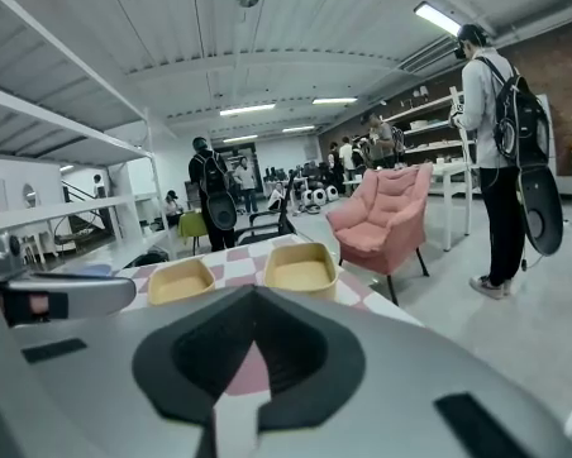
Looking through the camera, point (354, 232) is about 1.48 meters away.
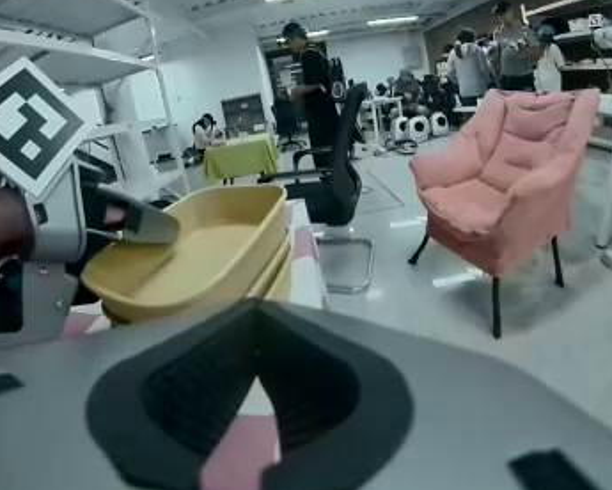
Looking through the camera, point (371, 180) is about 2.89 meters away.
